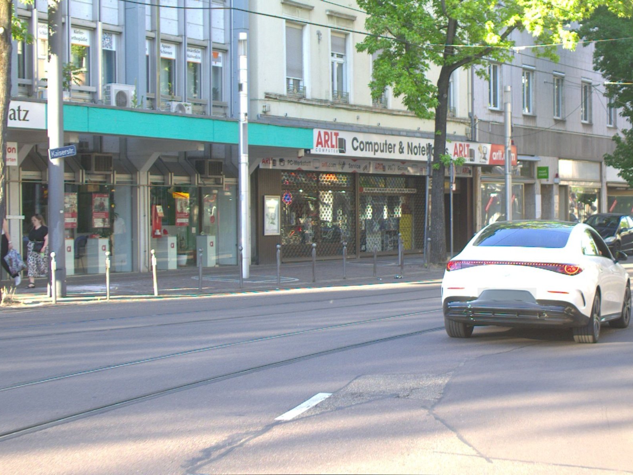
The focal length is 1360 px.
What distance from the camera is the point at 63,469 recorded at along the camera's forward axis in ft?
26.7

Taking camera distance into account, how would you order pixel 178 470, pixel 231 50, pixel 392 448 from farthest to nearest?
pixel 231 50 → pixel 392 448 → pixel 178 470

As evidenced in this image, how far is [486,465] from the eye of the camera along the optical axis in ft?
27.9

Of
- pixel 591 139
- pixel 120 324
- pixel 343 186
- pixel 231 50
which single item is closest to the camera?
pixel 120 324

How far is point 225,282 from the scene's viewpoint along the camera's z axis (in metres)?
31.5

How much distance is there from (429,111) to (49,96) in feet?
40.7

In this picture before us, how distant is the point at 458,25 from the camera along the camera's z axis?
41209 millimetres

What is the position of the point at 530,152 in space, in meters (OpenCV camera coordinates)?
(8.70, -3.41, 55.08)

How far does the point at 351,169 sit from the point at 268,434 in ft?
111

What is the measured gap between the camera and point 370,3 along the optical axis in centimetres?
4019

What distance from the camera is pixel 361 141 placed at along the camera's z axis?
40.2m

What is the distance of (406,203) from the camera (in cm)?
4956

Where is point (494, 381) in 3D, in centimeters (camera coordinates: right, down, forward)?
(167, 134, 1270)

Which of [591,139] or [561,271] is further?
[591,139]

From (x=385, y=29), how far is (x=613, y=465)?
3106 cm

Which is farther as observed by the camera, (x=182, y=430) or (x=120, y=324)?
(x=120, y=324)

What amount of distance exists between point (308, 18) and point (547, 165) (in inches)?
731

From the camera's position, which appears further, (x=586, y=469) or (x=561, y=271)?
(x=561, y=271)

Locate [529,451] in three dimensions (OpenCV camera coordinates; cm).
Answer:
(140, 139, 889)

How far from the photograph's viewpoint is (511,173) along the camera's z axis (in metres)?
53.9

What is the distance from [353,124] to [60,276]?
18.6 meters

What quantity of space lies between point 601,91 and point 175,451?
55.5 meters

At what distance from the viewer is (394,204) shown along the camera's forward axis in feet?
151
